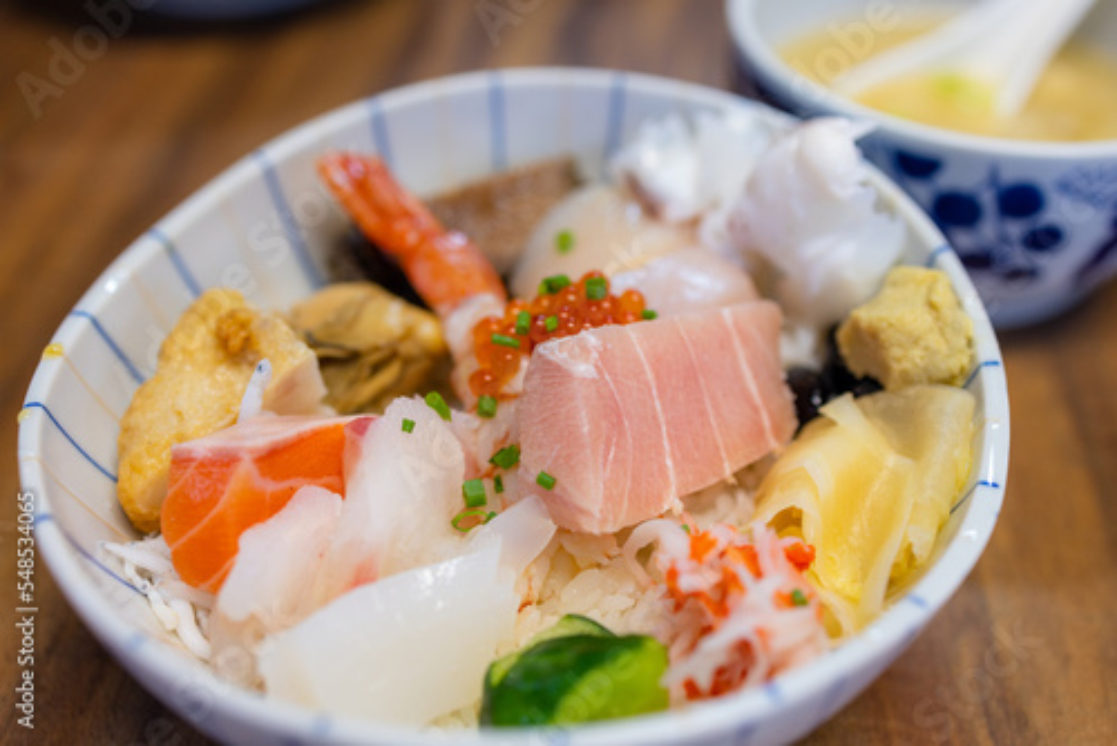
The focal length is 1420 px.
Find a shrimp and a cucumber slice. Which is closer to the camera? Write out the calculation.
Shrimp: at (470, 284), depth ≈ 27.8 cm
Cucumber slice: at (579, 682), depth ≈ 19.6 cm
Depths: 19.6 < 27.8
Closer: cucumber slice
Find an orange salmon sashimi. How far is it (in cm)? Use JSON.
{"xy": [244, 485], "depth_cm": 22.4}
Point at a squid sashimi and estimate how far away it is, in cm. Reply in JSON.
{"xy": [412, 628], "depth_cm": 20.7}
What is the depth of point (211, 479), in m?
0.225
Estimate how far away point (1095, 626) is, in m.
0.259
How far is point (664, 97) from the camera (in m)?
0.309
